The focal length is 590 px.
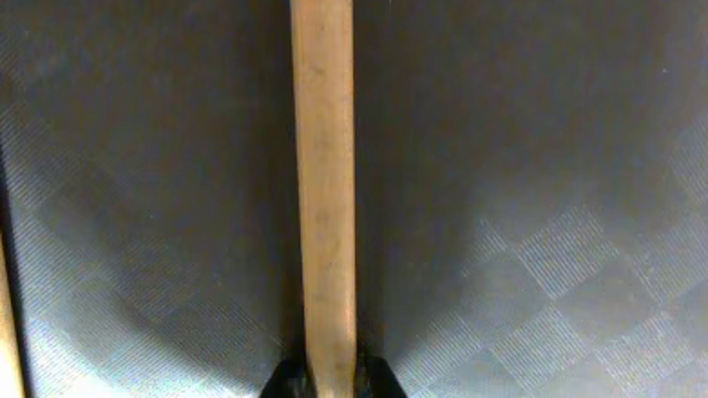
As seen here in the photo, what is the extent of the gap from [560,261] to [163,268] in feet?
0.195

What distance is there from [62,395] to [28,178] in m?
0.037

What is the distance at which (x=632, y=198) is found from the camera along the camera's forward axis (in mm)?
88

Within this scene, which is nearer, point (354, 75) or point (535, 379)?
point (354, 75)

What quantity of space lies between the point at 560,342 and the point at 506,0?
54 mm

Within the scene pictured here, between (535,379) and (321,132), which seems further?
(535,379)

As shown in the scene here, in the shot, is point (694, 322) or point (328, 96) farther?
point (694, 322)

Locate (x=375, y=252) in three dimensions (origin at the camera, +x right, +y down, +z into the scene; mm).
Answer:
(3, 8, 87)

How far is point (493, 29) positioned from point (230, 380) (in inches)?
2.59

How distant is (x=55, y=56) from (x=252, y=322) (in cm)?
4.7

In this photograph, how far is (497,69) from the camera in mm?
79

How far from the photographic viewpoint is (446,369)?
96mm

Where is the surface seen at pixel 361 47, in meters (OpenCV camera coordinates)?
(0.001, -0.019, 0.075)

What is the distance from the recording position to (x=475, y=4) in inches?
2.98

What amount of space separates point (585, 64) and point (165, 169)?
0.059 metres

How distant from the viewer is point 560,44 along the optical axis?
7.9 centimetres

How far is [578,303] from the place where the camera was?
0.094 m

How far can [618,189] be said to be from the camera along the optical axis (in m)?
0.087

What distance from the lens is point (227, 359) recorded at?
0.092 meters

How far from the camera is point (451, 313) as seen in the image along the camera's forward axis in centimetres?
9.2

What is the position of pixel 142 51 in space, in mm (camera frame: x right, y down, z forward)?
(-27, -19, 74)
